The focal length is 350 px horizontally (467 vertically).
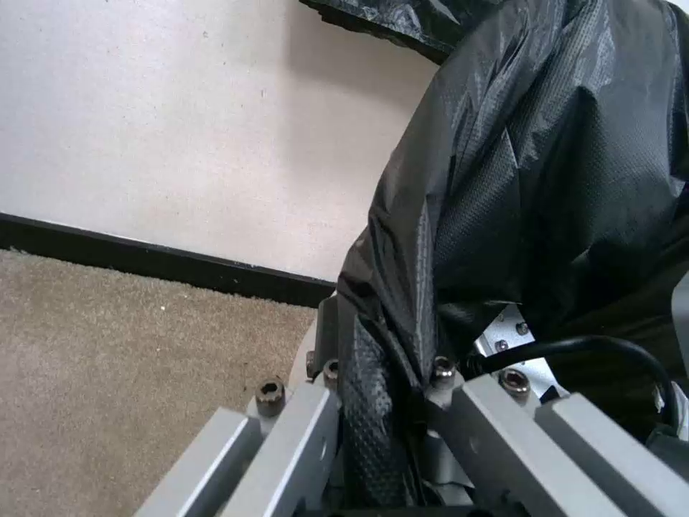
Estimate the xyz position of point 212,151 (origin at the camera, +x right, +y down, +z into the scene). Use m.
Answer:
(-0.190, -0.122, 0.507)

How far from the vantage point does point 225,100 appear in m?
0.474

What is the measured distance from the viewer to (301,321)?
2.136 ft

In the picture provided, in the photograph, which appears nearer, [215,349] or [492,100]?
[492,100]

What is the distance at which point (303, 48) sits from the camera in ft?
1.471

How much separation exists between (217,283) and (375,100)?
361 mm

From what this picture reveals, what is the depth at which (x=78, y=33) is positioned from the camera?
0.419m

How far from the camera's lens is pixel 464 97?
122 millimetres

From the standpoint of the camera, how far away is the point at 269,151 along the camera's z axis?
1.689 feet

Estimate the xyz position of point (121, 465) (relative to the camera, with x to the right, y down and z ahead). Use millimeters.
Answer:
(-280, 191, 437)

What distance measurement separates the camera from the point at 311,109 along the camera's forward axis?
1.605ft

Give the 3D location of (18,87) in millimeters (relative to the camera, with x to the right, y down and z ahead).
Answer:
(-416, -168, 443)

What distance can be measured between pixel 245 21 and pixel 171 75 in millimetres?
114

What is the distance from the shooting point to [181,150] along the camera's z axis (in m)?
0.503

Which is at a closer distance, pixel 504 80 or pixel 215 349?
pixel 504 80

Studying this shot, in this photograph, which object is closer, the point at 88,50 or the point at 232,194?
the point at 88,50

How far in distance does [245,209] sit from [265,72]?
0.554 feet

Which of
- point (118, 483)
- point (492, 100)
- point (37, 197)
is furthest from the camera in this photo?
point (37, 197)

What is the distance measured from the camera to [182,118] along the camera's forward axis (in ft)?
1.575

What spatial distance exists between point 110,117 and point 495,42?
0.515m

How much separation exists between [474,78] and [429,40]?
27.8 cm

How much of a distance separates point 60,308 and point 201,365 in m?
0.219

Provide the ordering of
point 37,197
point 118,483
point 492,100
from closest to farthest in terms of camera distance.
point 492,100 < point 118,483 < point 37,197
